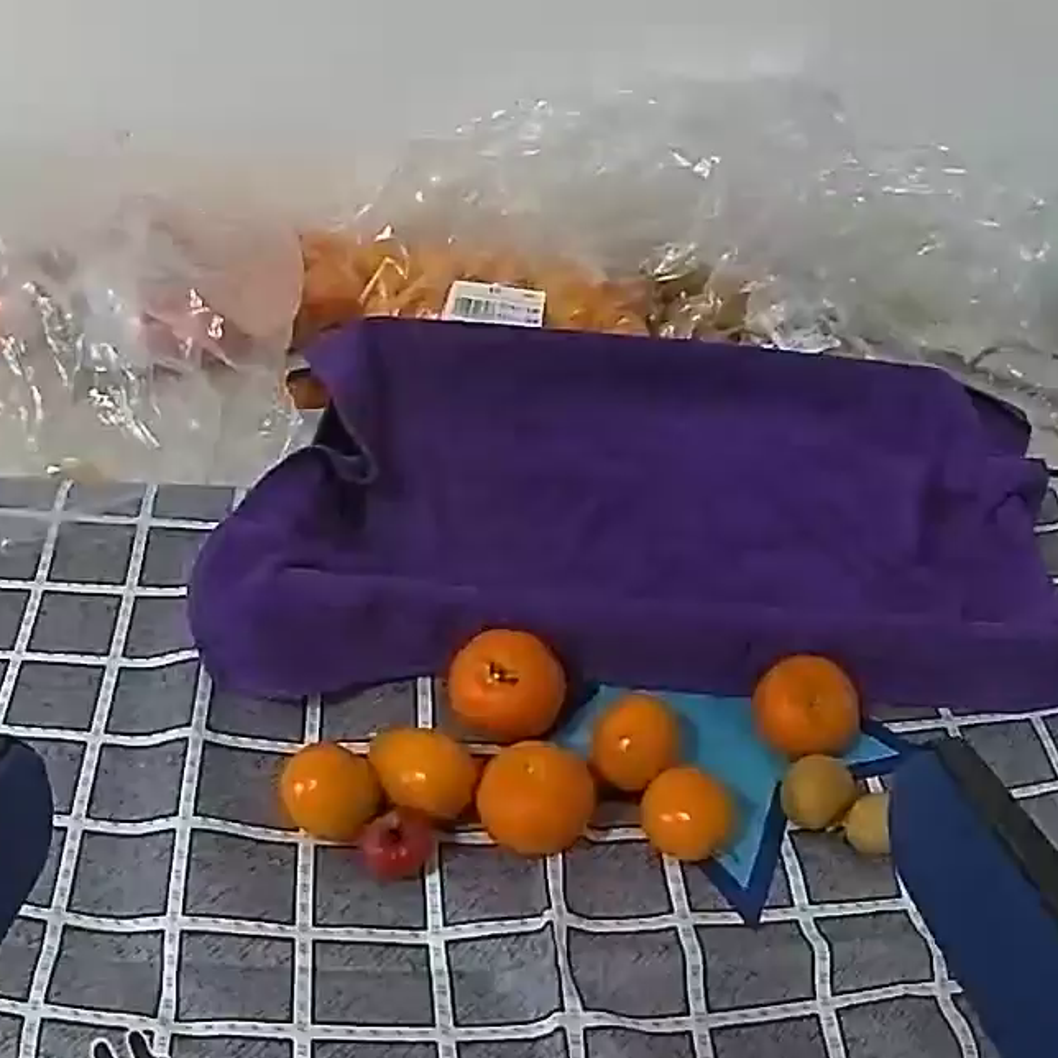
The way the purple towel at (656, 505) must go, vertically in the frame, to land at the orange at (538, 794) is down.
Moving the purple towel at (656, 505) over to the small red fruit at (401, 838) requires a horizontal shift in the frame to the left.
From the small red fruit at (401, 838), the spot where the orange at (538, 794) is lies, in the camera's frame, 4cm to the right, 2cm up and 0cm forward.
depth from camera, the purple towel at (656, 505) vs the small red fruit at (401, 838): farther
